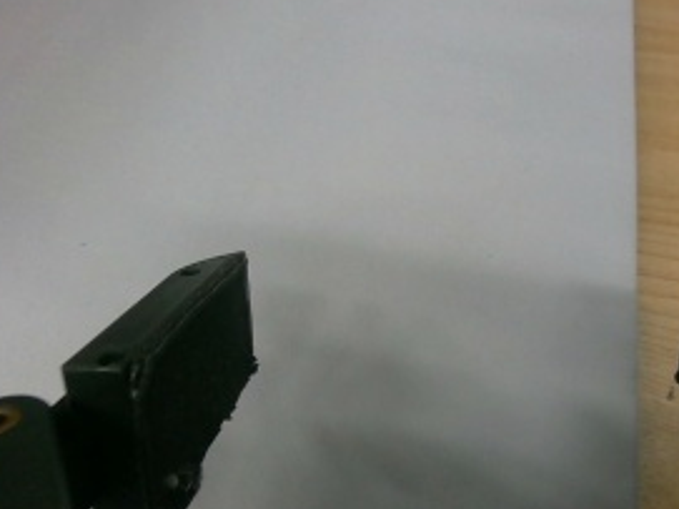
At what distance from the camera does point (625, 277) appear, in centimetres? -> About 13.0 centimetres
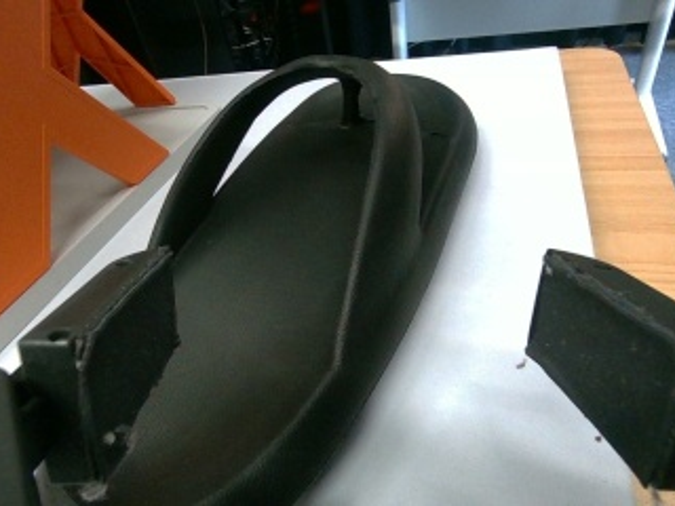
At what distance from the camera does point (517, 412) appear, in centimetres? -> About 13.9 centimetres
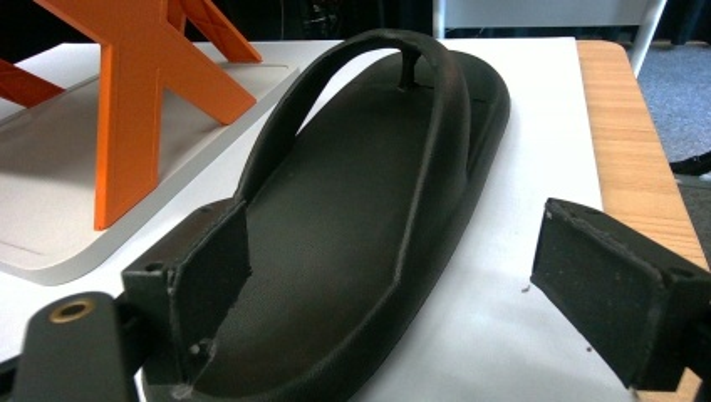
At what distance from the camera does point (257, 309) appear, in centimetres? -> About 13.5 centimetres
